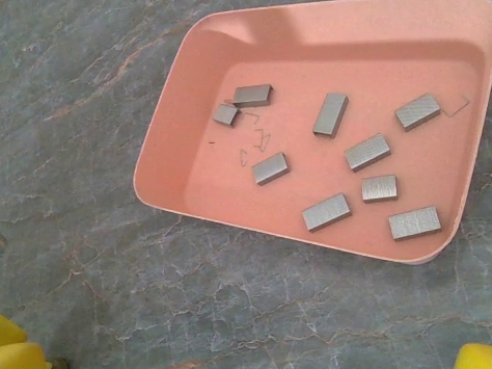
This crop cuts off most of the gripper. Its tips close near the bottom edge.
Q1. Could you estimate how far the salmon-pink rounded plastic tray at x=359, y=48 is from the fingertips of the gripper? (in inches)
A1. 8.1

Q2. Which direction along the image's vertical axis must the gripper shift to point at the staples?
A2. up

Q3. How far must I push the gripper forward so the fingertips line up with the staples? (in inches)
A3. 6.8

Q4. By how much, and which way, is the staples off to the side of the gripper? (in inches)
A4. right: 1.9

